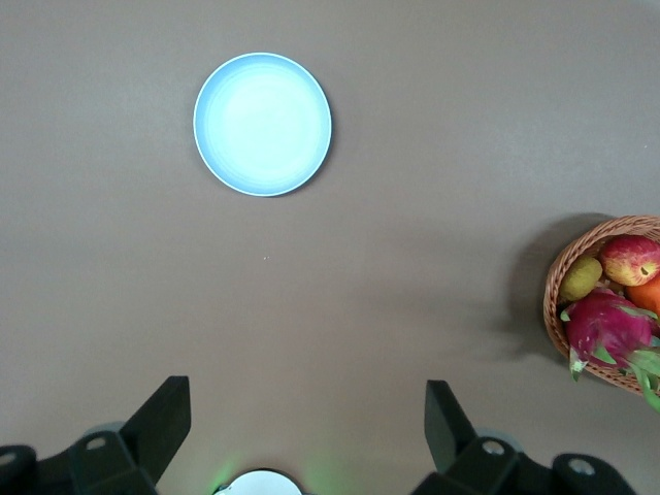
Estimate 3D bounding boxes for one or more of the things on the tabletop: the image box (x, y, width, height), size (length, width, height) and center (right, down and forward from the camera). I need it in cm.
light blue plate: [194, 53, 138, 143]; [19.4, 18.9, 1.8]; [-9.6, -17.5, 58.4] cm

